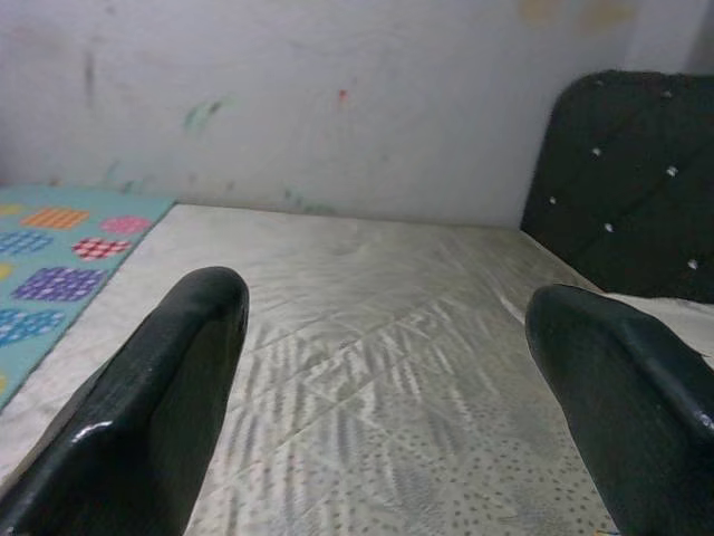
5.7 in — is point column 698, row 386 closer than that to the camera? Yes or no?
Yes.
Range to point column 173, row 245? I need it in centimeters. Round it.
~114 cm.
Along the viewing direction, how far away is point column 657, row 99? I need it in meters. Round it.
~1.10 m.
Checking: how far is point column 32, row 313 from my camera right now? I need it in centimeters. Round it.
~80 cm.
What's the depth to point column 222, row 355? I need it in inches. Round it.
~3 in.
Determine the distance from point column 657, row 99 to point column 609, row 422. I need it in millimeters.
~1309 mm.
